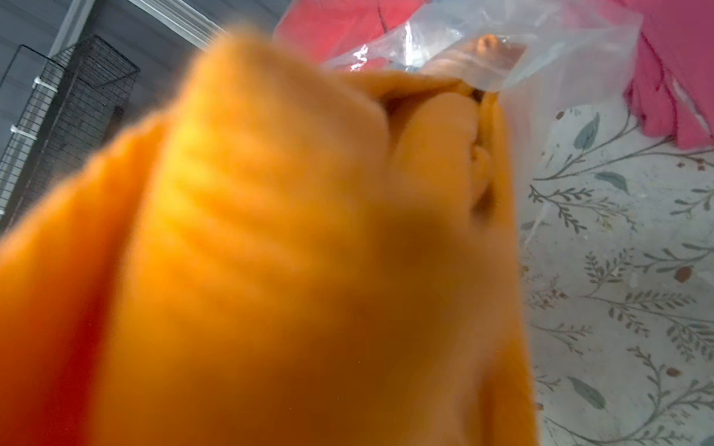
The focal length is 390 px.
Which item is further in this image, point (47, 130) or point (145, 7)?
point (145, 7)

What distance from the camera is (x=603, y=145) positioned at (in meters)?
0.366

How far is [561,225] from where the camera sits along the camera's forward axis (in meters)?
0.368

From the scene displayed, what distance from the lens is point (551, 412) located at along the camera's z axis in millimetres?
332

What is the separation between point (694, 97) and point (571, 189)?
0.101m

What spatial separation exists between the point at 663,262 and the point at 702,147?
8.3 cm

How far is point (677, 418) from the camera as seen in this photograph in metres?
0.289

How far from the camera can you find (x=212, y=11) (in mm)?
805

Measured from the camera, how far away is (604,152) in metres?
0.364

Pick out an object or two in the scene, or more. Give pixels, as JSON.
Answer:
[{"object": "orange cloth", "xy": [264, 308]}]

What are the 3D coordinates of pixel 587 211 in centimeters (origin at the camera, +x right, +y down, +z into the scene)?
(18.7, -1.1, 35.8)

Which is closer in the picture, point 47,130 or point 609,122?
point 609,122

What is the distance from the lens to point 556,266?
0.360 meters

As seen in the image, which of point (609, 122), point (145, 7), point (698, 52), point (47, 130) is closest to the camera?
point (698, 52)

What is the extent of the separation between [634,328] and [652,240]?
62 millimetres

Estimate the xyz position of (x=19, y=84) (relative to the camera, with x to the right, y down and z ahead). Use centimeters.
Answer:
(-57.8, -22.1, 57.4)

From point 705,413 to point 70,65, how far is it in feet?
2.917

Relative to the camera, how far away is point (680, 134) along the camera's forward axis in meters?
0.301
